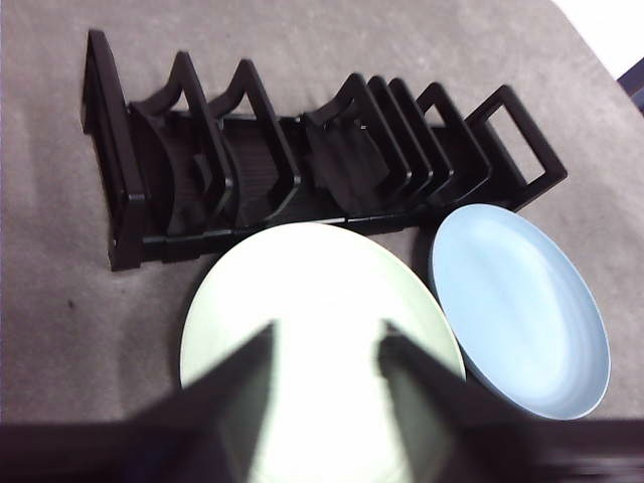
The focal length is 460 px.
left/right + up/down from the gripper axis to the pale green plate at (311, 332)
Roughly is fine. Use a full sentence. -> The in-plane displacement from the gripper axis to the pale green plate at (311, 332) amounts to 1 in to the left and 4 in down.
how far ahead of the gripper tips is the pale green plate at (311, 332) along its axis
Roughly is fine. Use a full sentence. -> The remaining forward travel before the fingers are even with the pale green plate at (311, 332) is 7 in.
